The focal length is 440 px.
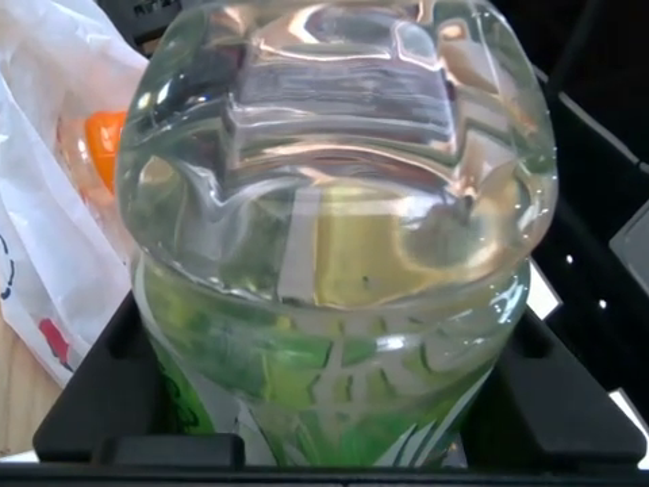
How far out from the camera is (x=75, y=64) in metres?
0.28

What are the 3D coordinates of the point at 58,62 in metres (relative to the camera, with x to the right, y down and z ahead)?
(-0.174, -0.119, 0.271)

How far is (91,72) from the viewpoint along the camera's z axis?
0.30 metres

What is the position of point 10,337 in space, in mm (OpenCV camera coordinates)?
(-136, 41, 178)

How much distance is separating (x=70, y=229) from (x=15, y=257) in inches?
1.06

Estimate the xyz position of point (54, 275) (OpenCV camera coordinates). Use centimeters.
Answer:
(-12.1, 1.4, 18.6)

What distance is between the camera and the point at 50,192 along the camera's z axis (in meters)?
0.18

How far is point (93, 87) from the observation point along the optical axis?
0.31 meters

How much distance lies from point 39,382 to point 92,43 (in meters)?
0.22

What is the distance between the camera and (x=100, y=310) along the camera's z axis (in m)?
0.21

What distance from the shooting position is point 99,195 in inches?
12.79

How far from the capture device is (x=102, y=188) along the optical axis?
1.050ft

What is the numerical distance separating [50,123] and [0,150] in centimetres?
13.8

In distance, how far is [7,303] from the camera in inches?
6.81

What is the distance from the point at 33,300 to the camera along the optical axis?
18.0 centimetres
